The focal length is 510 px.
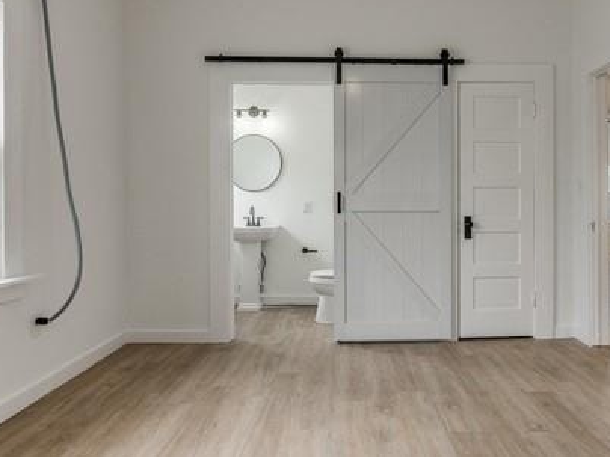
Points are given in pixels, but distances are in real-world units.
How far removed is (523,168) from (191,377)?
9.42 feet

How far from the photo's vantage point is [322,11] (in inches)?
153

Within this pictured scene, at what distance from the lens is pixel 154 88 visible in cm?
392

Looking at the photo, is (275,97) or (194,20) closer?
(194,20)

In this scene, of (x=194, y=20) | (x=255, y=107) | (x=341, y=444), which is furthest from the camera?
(x=255, y=107)

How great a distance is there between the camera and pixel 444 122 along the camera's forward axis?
12.8 feet

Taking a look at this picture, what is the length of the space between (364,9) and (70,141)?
2360 mm

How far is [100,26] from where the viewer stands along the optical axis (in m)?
3.49

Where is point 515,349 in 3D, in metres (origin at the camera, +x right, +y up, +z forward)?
(1.53, -0.87, 3.73)

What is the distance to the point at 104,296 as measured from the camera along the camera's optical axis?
364 centimetres

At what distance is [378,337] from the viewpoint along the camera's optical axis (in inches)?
155

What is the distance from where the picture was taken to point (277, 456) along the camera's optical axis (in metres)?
2.19

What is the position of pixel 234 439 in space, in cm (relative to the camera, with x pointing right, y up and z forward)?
(-31, -94, 235)

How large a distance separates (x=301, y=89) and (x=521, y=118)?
2.32 metres

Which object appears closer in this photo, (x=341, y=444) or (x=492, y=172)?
(x=341, y=444)

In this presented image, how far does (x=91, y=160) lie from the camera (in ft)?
11.1

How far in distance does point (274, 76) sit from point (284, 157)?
61.3 inches

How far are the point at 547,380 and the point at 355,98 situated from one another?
91.7 inches

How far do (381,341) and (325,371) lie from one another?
31.2 inches

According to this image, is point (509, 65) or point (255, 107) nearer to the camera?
point (509, 65)

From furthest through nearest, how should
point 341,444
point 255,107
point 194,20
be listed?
point 255,107, point 194,20, point 341,444

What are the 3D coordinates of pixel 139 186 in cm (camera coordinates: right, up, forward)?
(-128, 33, 396)

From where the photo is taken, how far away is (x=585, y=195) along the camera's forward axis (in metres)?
3.77
